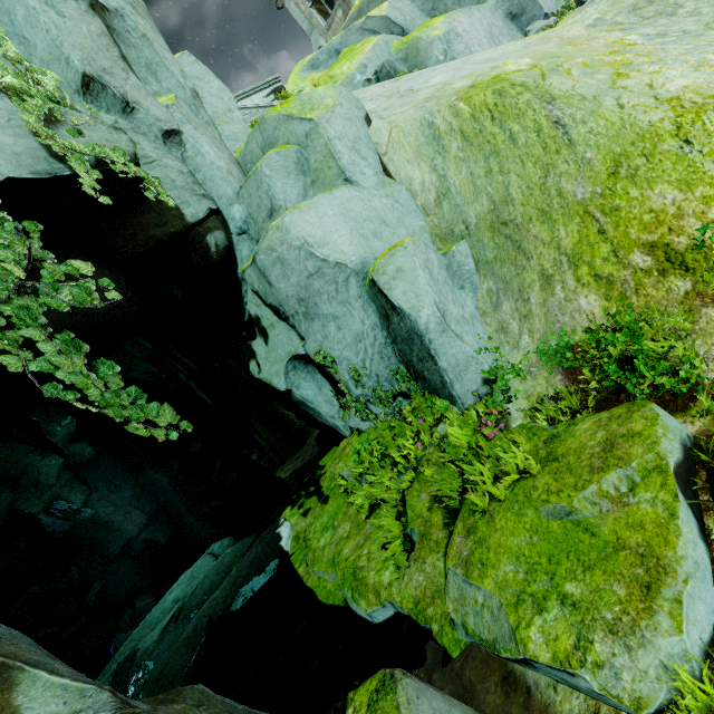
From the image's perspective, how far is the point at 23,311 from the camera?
9.61 feet

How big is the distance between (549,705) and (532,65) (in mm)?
7846

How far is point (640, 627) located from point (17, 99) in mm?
7247

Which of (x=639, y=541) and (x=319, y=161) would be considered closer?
(x=639, y=541)

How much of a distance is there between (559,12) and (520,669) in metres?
20.1

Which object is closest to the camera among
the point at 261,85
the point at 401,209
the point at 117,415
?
the point at 117,415

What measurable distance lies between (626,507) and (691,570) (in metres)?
0.53

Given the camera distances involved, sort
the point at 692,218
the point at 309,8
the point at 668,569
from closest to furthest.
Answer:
1. the point at 668,569
2. the point at 692,218
3. the point at 309,8

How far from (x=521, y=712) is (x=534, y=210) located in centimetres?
570

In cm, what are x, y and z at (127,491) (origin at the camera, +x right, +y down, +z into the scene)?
(-1317, 773, 2052)

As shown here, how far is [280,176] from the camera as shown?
6438mm

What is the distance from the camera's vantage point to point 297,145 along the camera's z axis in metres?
6.70

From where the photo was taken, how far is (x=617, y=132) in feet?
15.6

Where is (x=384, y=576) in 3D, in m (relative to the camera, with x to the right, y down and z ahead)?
(0.39, 3.15, 5.13)

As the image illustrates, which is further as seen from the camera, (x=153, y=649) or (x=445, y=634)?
(x=153, y=649)

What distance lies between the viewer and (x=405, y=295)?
5.57 metres

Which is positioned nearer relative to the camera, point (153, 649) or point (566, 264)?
point (566, 264)

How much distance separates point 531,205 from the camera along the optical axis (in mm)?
5336

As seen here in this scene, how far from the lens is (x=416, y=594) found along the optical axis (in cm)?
449

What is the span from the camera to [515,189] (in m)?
5.42

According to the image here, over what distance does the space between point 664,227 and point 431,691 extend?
5.54 meters

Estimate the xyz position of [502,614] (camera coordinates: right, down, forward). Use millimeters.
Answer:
(1216, 2148, 2982)

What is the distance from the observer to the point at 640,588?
7.79 feet
